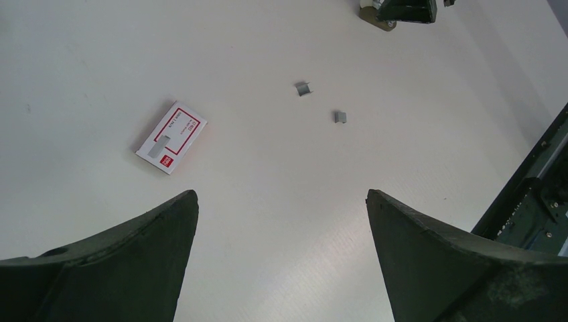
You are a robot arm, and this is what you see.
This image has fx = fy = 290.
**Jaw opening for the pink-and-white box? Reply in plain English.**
The pink-and-white box: about 3.7 centimetres.

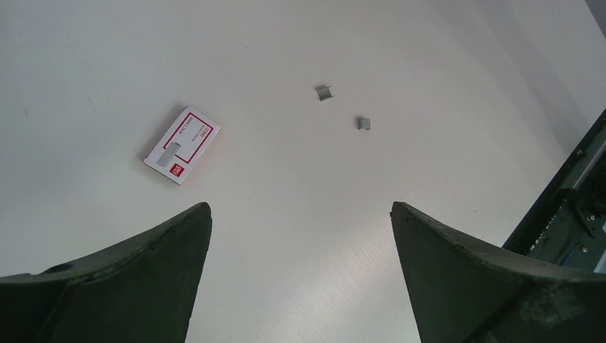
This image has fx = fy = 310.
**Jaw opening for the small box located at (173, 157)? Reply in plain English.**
The small box located at (173, 157): about 3.7 centimetres.

